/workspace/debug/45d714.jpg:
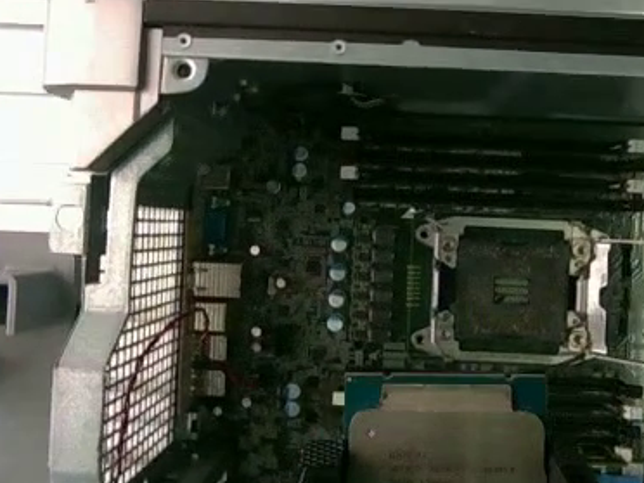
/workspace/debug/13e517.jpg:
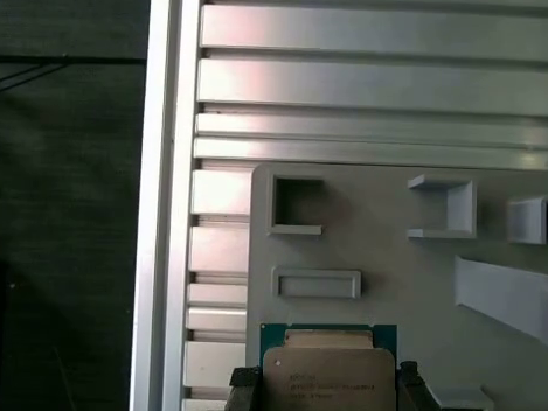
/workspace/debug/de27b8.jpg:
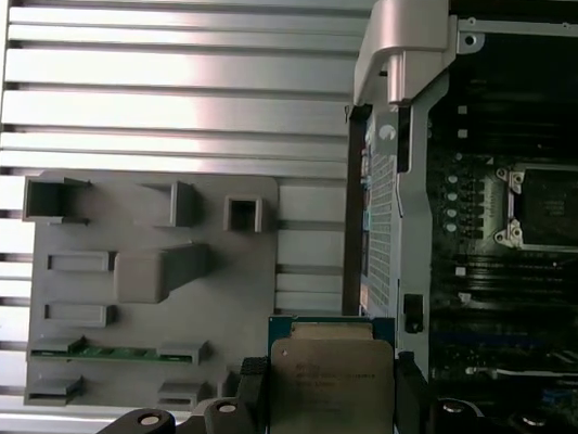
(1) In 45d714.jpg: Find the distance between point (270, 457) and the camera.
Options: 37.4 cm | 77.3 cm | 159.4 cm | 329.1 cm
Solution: 37.4 cm
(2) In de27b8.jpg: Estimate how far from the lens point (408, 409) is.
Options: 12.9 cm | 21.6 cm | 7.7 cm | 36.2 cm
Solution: 12.9 cm
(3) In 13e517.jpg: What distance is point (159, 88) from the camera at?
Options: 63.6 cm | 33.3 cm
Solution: 33.3 cm
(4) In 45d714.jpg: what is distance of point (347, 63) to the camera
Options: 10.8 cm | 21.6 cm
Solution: 21.6 cm
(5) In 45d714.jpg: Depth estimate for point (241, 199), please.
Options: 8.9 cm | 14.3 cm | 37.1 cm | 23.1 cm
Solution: 37.1 cm
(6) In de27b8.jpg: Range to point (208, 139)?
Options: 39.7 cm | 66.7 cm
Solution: 39.7 cm
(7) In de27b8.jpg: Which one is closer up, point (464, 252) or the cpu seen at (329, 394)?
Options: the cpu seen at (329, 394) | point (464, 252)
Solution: the cpu seen at (329, 394)
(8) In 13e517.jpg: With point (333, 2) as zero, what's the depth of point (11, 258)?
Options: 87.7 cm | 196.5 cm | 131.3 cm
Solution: 87.7 cm
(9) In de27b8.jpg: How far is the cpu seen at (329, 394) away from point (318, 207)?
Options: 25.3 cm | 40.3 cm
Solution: 25.3 cm
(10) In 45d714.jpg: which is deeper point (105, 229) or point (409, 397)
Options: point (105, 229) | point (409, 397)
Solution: point (105, 229)
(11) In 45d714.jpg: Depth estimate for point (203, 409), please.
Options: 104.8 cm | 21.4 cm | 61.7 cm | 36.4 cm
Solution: 36.4 cm
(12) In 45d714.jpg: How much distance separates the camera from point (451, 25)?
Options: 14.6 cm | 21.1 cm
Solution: 21.1 cm
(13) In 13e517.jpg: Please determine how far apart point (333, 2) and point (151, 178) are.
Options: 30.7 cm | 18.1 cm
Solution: 18.1 cm
